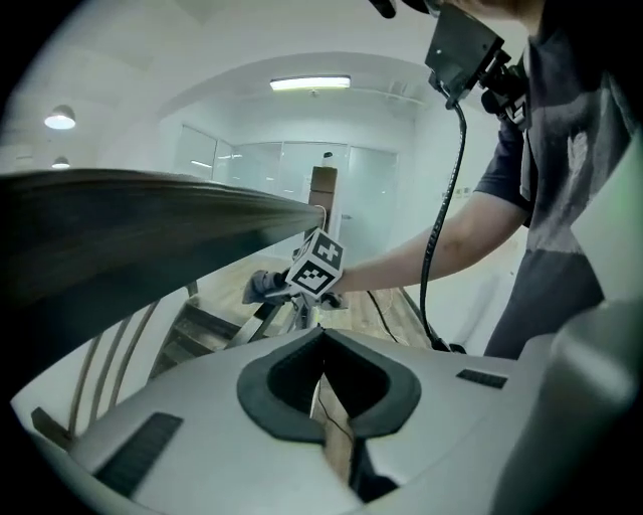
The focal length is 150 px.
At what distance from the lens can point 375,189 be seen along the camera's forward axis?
7.870 feet

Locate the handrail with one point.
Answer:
(151,226)

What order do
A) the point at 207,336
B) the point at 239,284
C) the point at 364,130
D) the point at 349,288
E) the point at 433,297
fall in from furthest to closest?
the point at 364,130
the point at 239,284
the point at 433,297
the point at 207,336
the point at 349,288

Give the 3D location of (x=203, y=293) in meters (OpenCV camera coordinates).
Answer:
(-1.338, 0.413, 1.417)

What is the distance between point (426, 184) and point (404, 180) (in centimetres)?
62.4

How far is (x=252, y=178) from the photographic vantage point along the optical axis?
8.637ft

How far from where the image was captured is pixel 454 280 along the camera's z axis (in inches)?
44.95

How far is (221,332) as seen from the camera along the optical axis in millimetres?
1167

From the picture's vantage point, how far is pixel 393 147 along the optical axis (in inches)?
84.67

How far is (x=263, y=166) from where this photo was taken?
254.8cm

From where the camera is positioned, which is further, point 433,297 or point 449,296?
point 433,297

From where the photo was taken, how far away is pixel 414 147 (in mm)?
2009

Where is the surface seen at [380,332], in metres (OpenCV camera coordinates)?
(0.583, 0.777, 1.399)

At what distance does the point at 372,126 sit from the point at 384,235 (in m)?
1.98

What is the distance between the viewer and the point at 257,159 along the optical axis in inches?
99.38

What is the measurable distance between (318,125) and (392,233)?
2365mm

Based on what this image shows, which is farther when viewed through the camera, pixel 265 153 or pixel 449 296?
pixel 265 153

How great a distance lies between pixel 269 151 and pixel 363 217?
2163 mm
